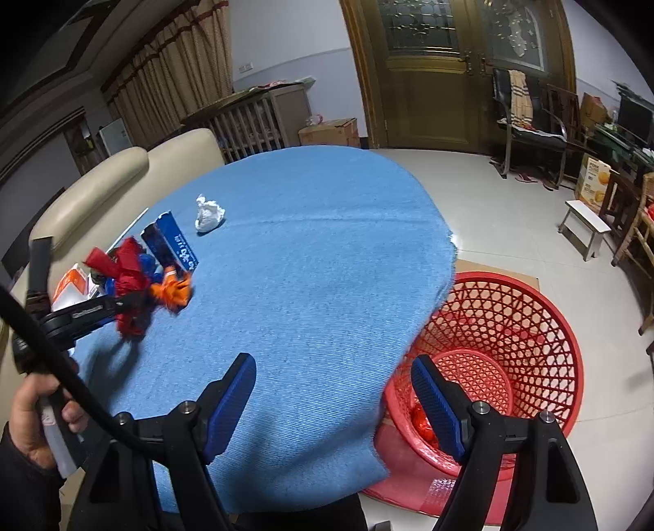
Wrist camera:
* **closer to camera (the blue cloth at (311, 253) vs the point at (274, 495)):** point at (274, 495)
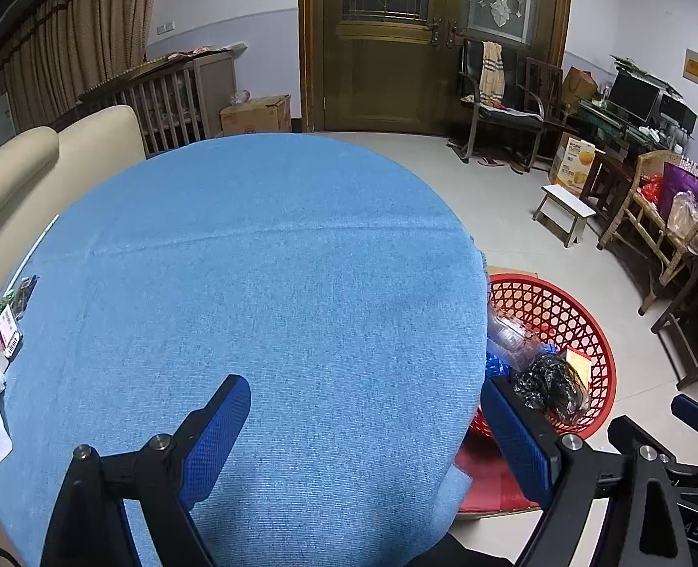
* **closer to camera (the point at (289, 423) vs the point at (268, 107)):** point at (289, 423)
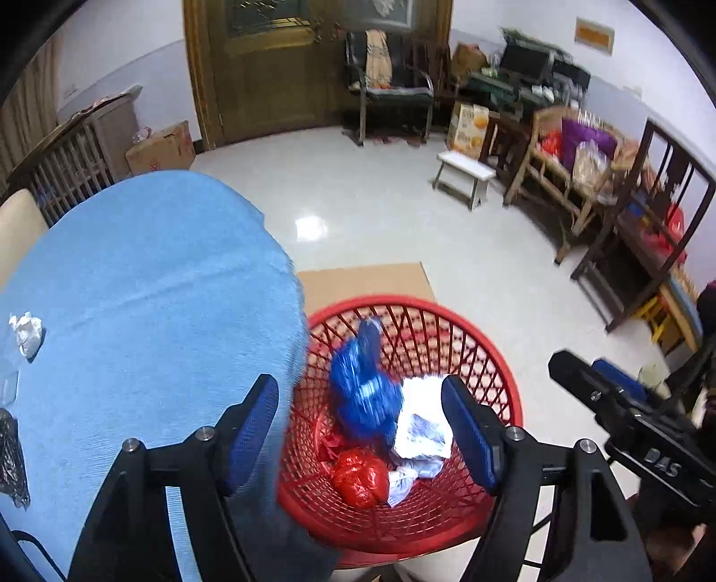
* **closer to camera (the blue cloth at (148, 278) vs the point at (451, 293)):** blue cloth at (148, 278)
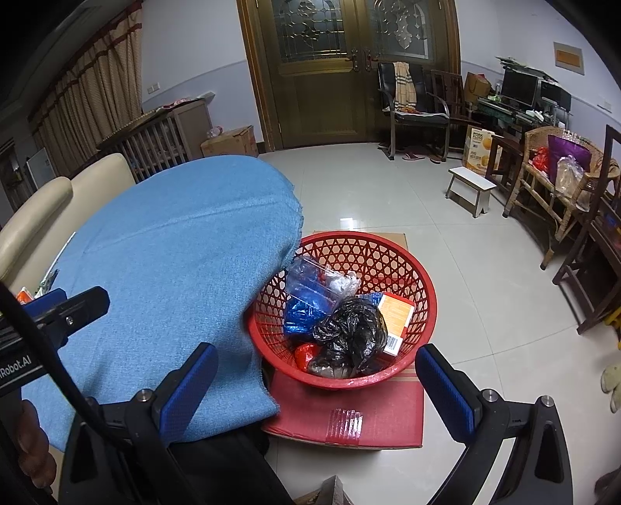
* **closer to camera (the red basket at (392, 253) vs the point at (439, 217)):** red basket at (392, 253)
